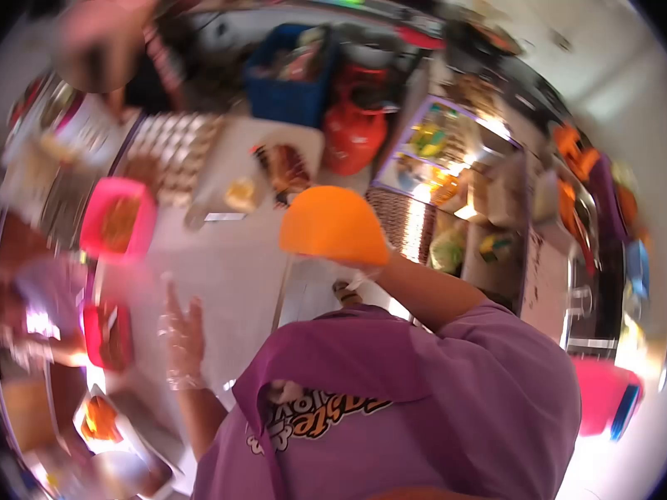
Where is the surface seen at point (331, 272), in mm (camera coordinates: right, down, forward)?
(-8, 111, 1295)

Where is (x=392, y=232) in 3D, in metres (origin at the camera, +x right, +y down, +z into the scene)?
(0.328, -0.098, 1.402)

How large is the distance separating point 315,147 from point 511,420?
689 millimetres

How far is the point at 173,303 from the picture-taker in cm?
32.1

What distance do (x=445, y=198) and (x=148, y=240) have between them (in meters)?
1.386

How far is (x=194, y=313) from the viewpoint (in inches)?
12.16

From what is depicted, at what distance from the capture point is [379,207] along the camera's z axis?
144.1 centimetres

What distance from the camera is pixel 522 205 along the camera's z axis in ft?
2.563

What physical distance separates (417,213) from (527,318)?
0.960 metres

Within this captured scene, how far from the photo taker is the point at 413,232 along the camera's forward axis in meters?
1.405

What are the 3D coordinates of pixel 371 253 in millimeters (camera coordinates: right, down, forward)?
(53, 5, 358)

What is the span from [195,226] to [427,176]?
1.101 meters

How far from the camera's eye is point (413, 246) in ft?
4.584

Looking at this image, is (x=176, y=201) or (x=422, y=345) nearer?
(x=422, y=345)

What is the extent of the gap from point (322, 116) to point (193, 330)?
41.11 inches

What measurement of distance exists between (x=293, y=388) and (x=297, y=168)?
536 mm

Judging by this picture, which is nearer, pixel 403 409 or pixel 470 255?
pixel 403 409

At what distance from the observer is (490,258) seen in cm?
88.6

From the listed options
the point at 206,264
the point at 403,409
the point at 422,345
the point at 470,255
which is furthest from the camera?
the point at 470,255

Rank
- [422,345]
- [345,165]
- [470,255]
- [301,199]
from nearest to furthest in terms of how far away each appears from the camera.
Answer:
[422,345]
[301,199]
[470,255]
[345,165]

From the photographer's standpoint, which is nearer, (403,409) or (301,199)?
(403,409)

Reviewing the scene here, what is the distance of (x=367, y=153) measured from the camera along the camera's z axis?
1.153m

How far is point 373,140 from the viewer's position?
1069 mm
